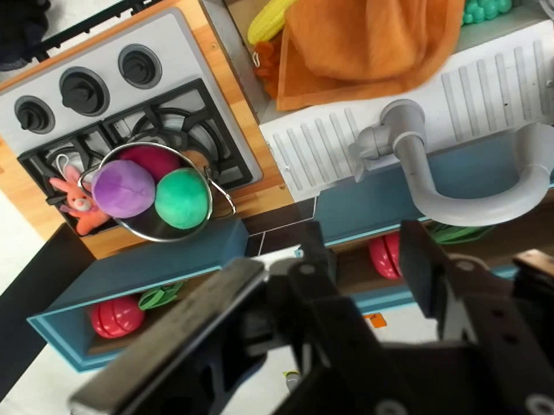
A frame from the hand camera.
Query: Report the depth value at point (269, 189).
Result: around 53.5 cm
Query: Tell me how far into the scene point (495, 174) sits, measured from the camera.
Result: around 36.1 cm
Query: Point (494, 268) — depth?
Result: around 40.4 cm
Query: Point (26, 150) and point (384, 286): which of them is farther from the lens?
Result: point (26, 150)
